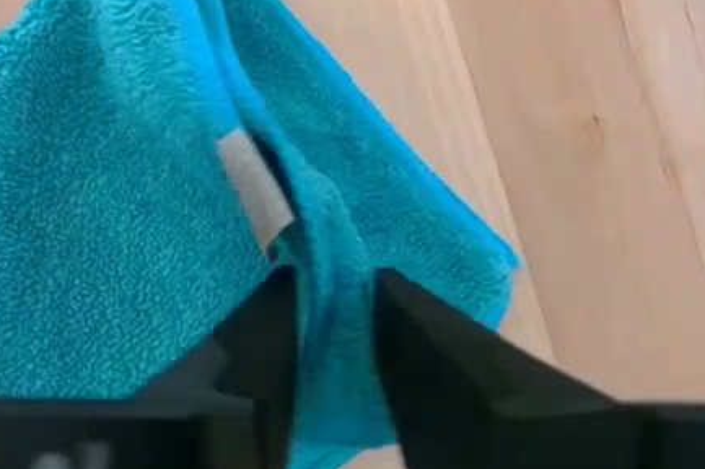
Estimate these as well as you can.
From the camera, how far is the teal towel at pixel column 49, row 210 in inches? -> It's 5 inches away.
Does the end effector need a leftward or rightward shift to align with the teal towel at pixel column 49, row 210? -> left
